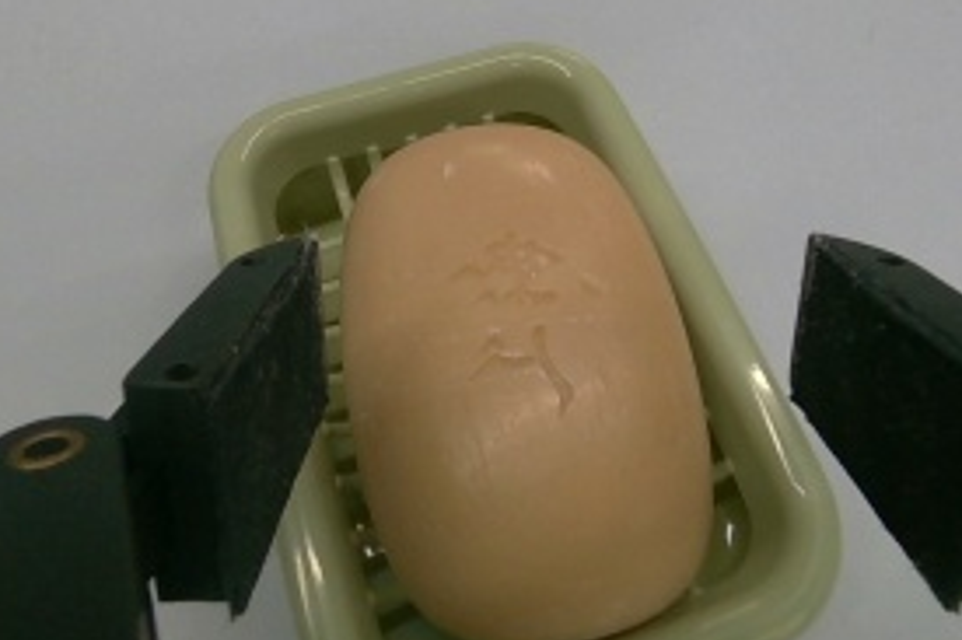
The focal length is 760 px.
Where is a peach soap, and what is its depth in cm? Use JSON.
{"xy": [526, 389], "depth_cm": 10.9}
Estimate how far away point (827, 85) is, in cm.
19.8
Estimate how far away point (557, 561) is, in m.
0.10
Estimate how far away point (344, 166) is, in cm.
16.4
